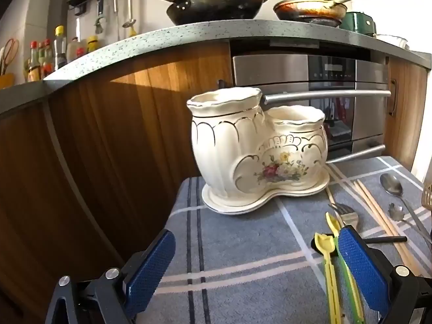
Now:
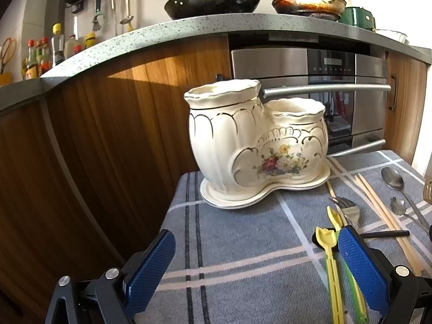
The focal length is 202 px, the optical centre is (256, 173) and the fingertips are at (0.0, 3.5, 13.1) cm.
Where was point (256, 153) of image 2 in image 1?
[256, 160]
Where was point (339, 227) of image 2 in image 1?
[337, 233]
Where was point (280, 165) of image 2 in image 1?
[280, 172]
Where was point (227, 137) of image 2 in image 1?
[229, 145]
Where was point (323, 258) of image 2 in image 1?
[321, 263]
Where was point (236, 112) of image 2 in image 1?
[238, 121]
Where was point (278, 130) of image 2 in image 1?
[279, 138]
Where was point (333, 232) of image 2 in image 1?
[332, 238]
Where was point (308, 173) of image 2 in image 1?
[308, 180]
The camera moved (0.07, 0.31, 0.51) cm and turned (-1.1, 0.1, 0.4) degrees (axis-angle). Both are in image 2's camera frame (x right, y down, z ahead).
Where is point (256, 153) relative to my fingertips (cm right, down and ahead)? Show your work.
Match in image 1: (256, 160)
Lens distortion: small
Corrected for the turn = (256, 160) rotated by (1.1, -0.1, -0.4) degrees = (256, 156)
Parallax in y = 156 - 153 = 3 px, too small to triangulate
Estimated depth ≈ 21.1 cm
Right of the camera = (x - centre x) · depth / focal length = (256 - 256) · 21.1 / 202 = 0.0 cm
Down from the camera = (y - centre y) · depth / focal length = (153 - 173) · 21.1 / 202 = -2.1 cm
From the fingertips = (right, down, depth) - fingertips = (0.0, -2.1, 21.1) - (0.0, 3.5, 13.1) = (0.0, -5.6, 8.0) cm
Would the fingertips close on that exact spot? no
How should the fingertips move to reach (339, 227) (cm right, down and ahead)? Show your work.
Match in image 1: (337, 233)
Lens distortion: too large to triangulate
Estimated depth ≈ 20.2 cm
Right of the camera ≈ 9.0 cm
Down from the camera ≈ 5.9 cm
From the fingertips = (right, down, depth) - fingertips = (9.0, 5.9, 20.2) - (0.0, 3.5, 13.1) = (9.0, 2.4, 7.1) cm
Would the fingertips close on that exact spot? no
